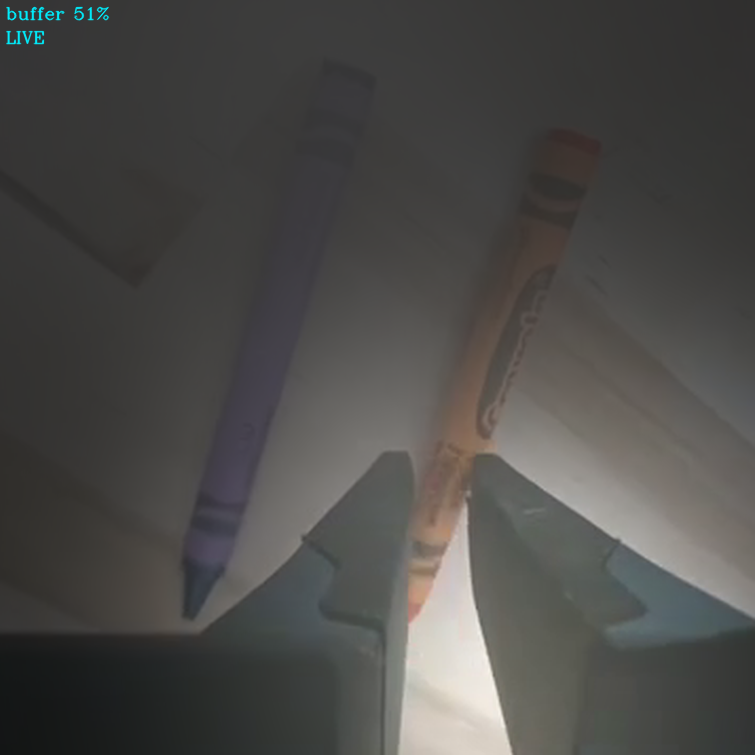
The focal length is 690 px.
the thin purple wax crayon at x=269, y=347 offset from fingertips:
0.03 metres left, then 0.02 metres up, then 0.01 metres forward
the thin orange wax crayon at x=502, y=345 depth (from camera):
0.10 metres
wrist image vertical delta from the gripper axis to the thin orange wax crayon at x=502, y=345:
0.02 metres up
